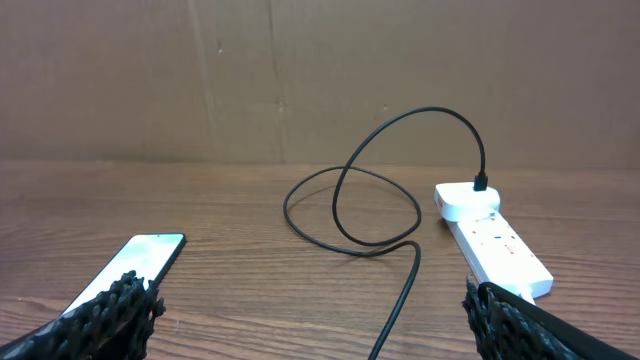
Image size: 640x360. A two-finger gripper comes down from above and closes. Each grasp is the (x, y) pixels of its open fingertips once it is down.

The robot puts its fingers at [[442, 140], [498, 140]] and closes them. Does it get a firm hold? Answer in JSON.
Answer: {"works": true}

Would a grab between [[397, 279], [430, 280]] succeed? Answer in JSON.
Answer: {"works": true}

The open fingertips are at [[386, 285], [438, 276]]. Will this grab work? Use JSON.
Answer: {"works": true}

